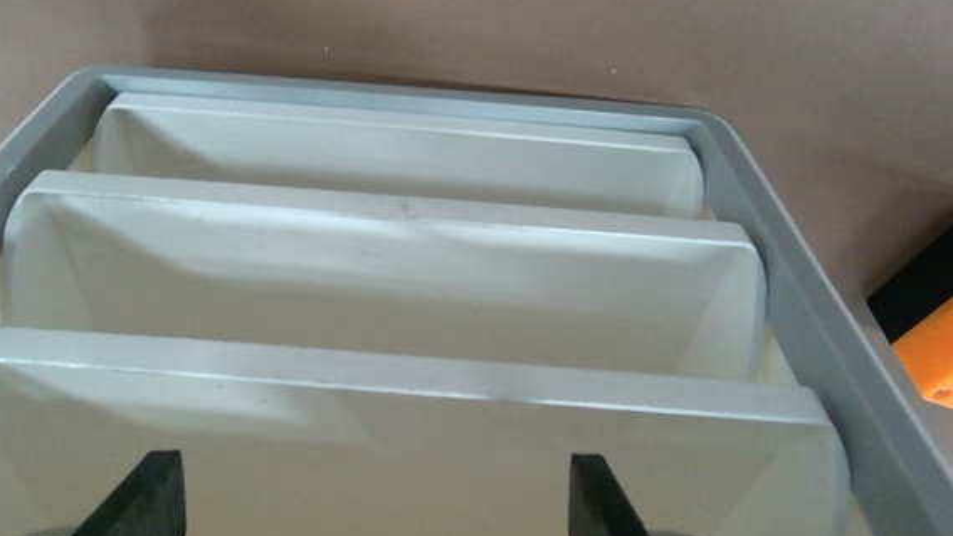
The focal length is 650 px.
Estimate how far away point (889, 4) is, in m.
0.249
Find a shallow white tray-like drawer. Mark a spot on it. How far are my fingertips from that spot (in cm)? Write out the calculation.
Where the fingertips would meet: pixel (379, 488), depth ≈ 16.4 cm
Shallow white tray-like drawer: pixel (110, 252), depth ≈ 24.0 cm
Ahead = object depth - fingertip depth = 24.0 - 16.4 = 7.6 cm
Right of the fingertips ≈ -10.5 cm
Down from the fingertips ≈ -5.8 cm
Straight-line distance = sqrt(ahead^2 + right^2 + down^2) = sqrt(7.6^2 + (-10.5)^2 + (-5.8)^2) = 14.2 cm
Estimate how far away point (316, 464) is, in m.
0.195
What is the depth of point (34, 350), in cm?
17.9
